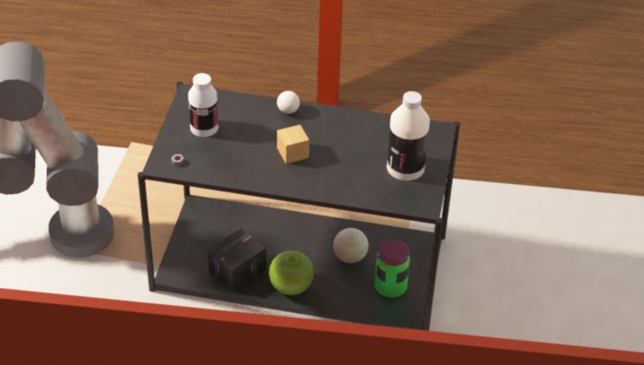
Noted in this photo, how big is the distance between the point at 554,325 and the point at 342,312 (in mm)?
393

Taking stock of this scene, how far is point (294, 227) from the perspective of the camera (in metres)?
2.582

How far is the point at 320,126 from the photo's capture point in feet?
7.762

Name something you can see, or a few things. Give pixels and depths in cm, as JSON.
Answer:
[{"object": "jar", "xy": [392, 268], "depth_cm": 239.7}, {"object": "ball", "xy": [288, 102], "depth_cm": 236.0}]

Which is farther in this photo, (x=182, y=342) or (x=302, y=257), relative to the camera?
(x=302, y=257)

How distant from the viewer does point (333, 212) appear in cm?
263.2

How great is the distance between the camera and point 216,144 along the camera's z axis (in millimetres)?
2324

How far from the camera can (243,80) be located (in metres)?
4.349

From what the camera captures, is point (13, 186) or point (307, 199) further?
point (13, 186)

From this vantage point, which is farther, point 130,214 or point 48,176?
point 130,214

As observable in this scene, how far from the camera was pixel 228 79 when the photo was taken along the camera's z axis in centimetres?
435.2

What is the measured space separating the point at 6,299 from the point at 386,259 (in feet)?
2.408

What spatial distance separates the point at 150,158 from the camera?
229.4cm

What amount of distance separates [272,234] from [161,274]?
9.24 inches

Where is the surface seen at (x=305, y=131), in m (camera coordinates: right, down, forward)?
(-0.029, -0.092, 2.356)

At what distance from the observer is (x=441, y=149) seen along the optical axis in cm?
233.0

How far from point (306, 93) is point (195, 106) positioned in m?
2.030

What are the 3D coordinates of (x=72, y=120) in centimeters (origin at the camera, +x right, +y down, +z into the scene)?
(-79.6, -19.8, 418.5)
